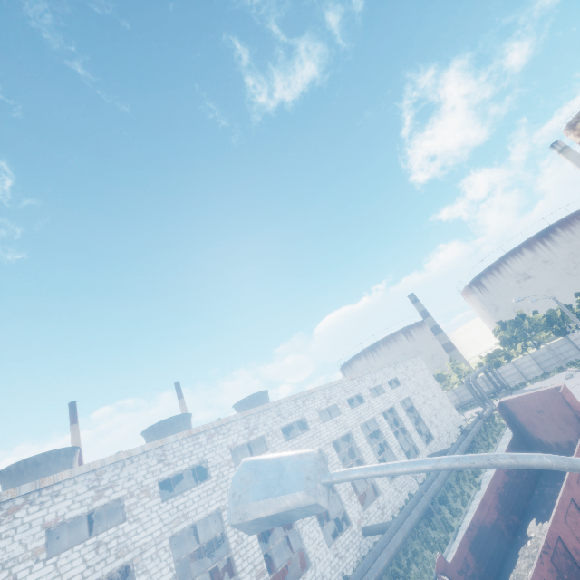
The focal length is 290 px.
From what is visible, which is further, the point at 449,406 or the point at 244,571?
the point at 449,406

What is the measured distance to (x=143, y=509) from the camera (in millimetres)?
14094

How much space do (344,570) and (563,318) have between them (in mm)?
55866

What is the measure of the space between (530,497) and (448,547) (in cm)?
807

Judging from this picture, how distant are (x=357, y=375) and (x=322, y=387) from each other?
628 centimetres

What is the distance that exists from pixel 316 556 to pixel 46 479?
1543cm

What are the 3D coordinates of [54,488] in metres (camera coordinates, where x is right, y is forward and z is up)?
(-10.33, 12.73, -8.70)

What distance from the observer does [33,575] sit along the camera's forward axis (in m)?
11.0

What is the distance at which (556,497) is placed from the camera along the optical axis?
386 inches

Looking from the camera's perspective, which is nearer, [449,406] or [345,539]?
[345,539]

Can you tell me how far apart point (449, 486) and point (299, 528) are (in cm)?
1287

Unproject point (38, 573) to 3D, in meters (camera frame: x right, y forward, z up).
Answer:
(-9.63, 11.10, -10.84)

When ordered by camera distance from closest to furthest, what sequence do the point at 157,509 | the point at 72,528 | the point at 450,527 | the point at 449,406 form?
the point at 157,509, the point at 450,527, the point at 72,528, the point at 449,406

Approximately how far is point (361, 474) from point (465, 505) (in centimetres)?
2416

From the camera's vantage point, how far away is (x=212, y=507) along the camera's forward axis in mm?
15922

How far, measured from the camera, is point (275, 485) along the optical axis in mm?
2156

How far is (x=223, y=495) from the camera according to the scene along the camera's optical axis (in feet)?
54.4

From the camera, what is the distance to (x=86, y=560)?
12023mm

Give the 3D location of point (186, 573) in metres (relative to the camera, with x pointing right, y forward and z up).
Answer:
(-9.80, 27.39, -26.75)

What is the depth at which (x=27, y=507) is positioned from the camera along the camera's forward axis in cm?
1194

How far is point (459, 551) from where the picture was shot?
31.4 feet

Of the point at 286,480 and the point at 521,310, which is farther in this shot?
the point at 521,310

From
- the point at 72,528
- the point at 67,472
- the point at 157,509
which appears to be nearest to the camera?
the point at 67,472
